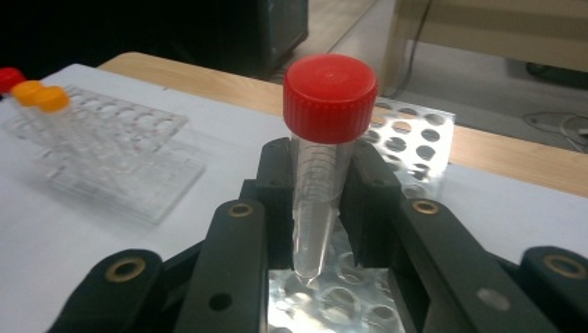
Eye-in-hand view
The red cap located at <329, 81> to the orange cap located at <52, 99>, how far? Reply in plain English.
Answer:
Straight-line distance, the red cap located at <329, 81> to the orange cap located at <52, 99>: 249 mm.
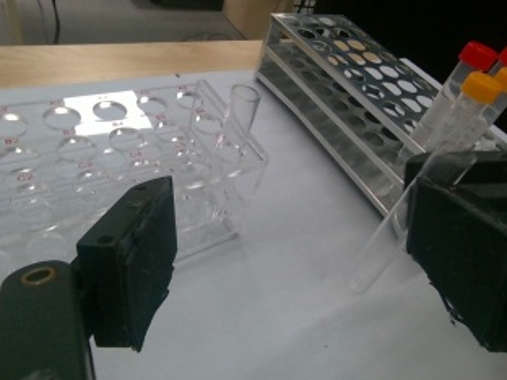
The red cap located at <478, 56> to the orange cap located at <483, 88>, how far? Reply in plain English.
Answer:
Straight-line distance, the red cap located at <478, 56> to the orange cap located at <483, 88>: 36 mm.
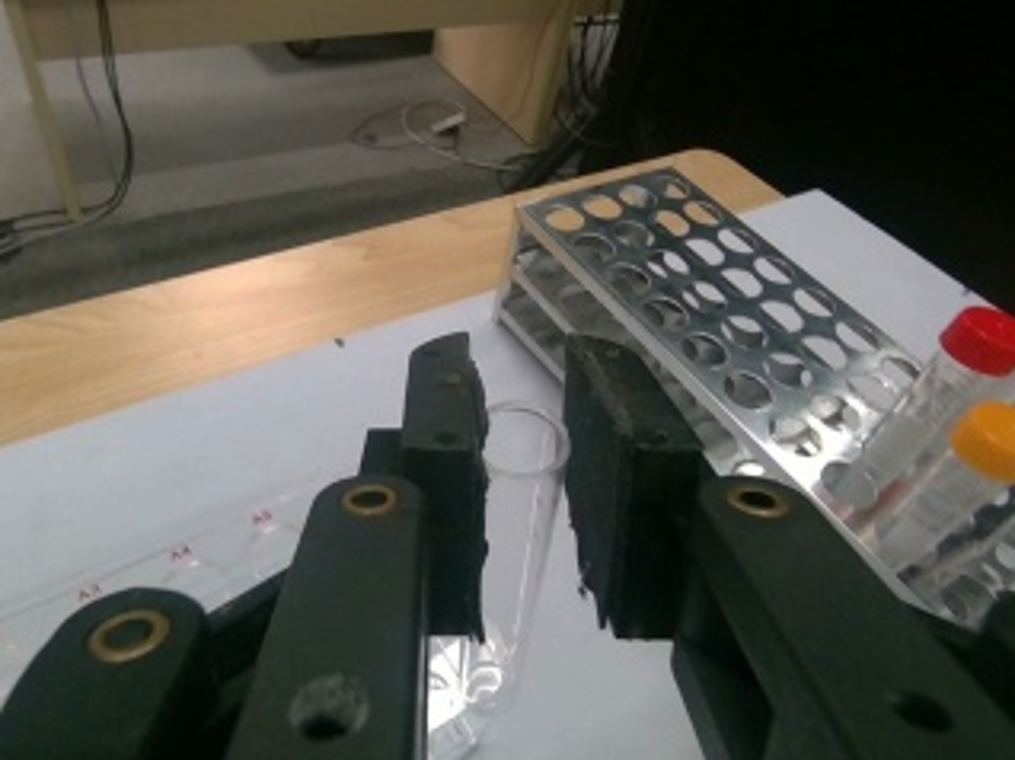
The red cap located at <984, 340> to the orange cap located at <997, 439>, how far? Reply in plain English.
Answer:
Straight-line distance, the red cap located at <984, 340> to the orange cap located at <997, 439>: 35 mm.
